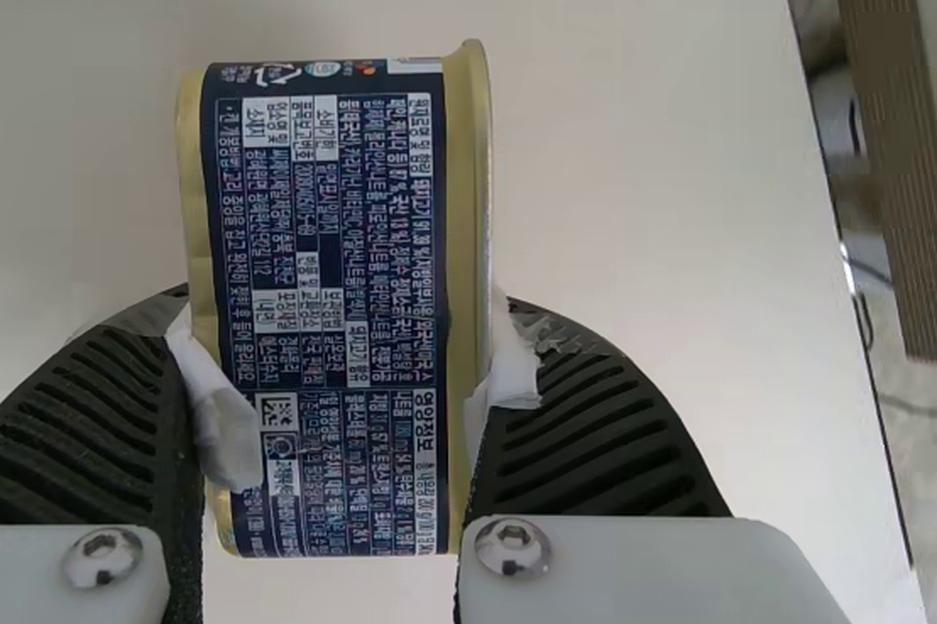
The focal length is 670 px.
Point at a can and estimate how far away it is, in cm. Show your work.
Pixel: (335, 178)
Edge pixels: (193, 319), (488, 294)
Span in the image = sqrt((488 - 193)^2 + (319 - 294)^2) = 296 px
True span ≈ 4.6 cm
Distance = focal length * true span / span in the image = 670 * 4.6 / 296 = 10.4 cm
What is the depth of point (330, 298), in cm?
10.2
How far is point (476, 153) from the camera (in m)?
0.098
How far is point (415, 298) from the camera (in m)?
0.102
